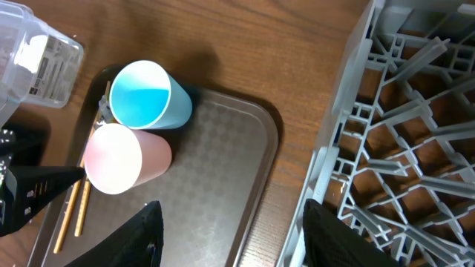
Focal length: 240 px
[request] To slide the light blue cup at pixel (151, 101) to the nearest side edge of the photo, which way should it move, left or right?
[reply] Left
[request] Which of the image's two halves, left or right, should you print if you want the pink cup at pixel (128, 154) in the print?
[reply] Left
